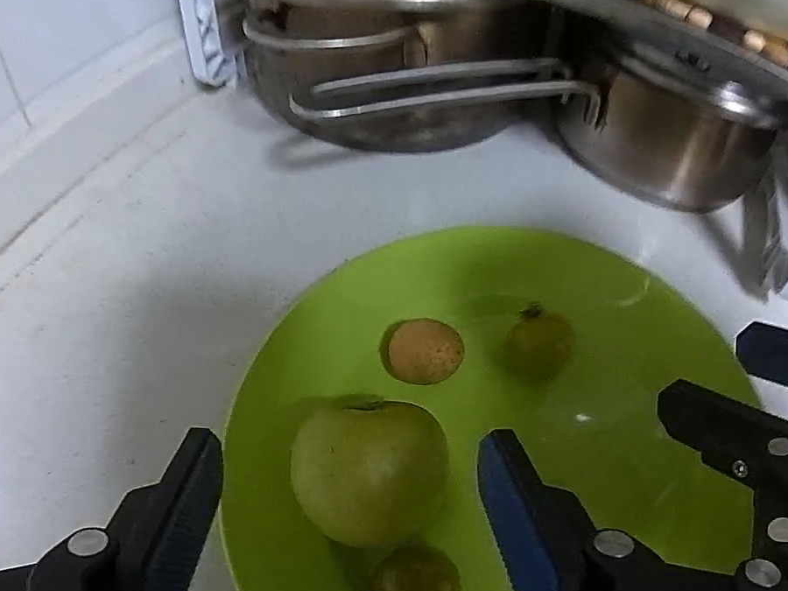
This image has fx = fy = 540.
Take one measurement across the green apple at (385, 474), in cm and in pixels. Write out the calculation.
Actual span ≈ 4.8 cm
Edges: (289, 474), (448, 474)
Apparent span = 448 − 289 = 159 px
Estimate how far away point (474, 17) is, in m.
0.24
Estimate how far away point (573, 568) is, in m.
0.07
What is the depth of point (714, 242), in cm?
26.4
